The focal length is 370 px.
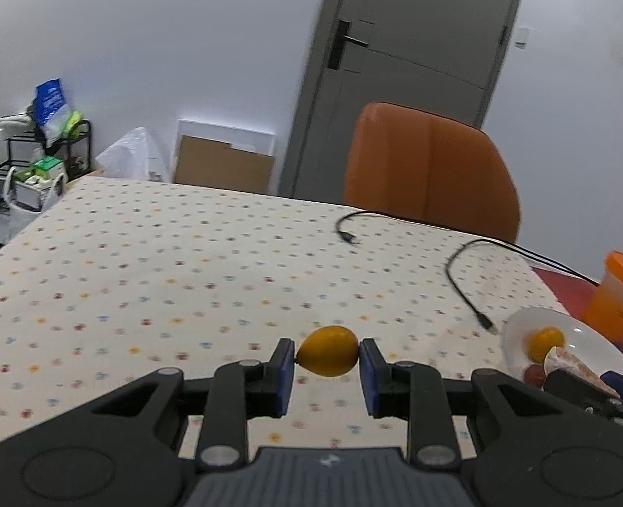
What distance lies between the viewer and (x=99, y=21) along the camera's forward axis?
1265 millimetres

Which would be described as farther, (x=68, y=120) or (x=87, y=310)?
(x=68, y=120)

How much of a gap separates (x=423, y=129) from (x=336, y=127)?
0.99m

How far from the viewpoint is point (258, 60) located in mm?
1450

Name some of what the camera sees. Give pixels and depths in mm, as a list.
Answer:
- counter [144, 276]: 317 mm
- small yellow fruit [328, 350]: 136 mm

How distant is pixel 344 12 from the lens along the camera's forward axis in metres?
1.35

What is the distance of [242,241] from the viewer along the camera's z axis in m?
0.40

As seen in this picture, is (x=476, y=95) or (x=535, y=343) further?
(x=476, y=95)

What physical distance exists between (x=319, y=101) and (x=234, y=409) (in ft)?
5.37

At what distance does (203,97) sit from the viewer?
4.976 feet

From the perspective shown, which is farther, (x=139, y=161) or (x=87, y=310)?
(x=139, y=161)

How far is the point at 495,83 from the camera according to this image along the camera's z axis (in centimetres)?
149.1

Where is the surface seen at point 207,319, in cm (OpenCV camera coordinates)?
(-8.5, 5.3, 29.2)

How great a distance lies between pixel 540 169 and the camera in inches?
46.12

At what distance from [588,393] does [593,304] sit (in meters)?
0.40

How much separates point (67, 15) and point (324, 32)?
127.5cm

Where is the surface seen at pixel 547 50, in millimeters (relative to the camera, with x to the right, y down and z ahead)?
(944, -833, 1108)

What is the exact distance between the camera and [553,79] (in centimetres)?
108.3
